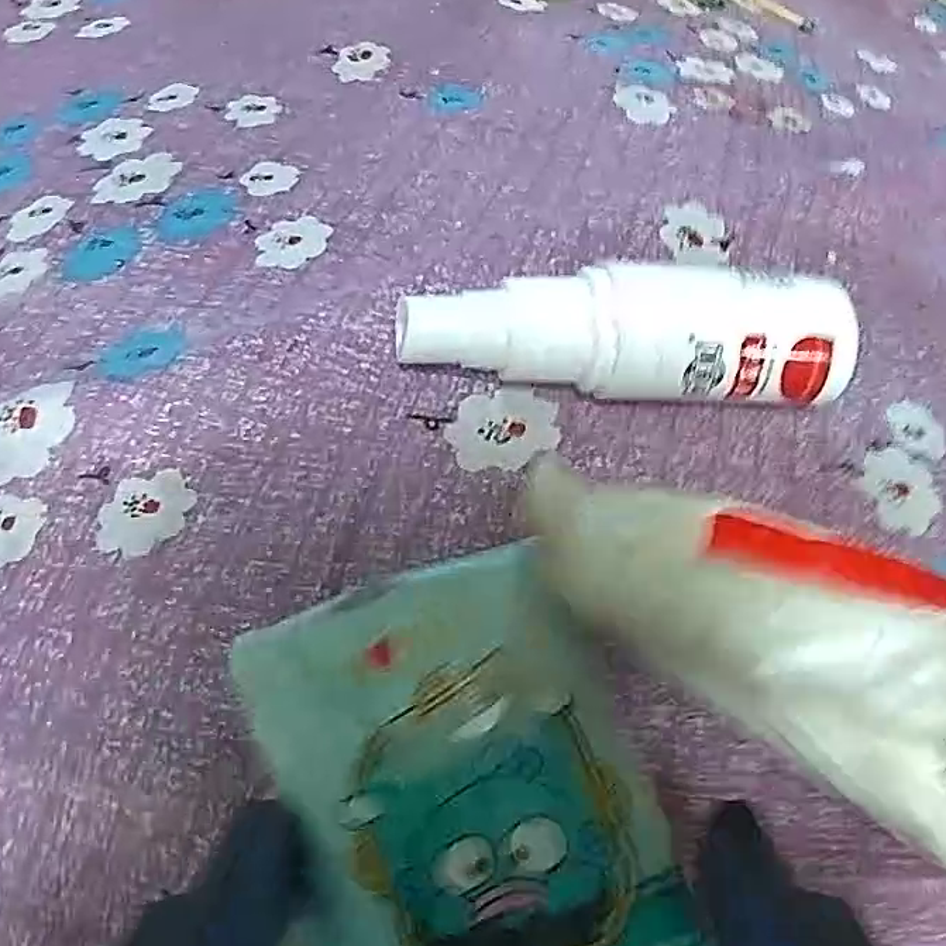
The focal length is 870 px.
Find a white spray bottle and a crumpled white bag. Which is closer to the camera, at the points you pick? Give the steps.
White spray bottle: at (632, 339), depth ≈ 16.7 cm
Crumpled white bag: at (843, 671), depth ≈ 11.5 cm
Comparison: 11.5 < 16.7
Answer: crumpled white bag
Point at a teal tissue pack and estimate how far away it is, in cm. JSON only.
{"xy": [463, 856], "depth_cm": 11.2}
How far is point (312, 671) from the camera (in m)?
0.13
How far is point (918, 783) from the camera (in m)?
0.13
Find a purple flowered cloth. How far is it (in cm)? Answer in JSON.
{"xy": [81, 645], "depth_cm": 14.0}
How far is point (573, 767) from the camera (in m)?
0.12
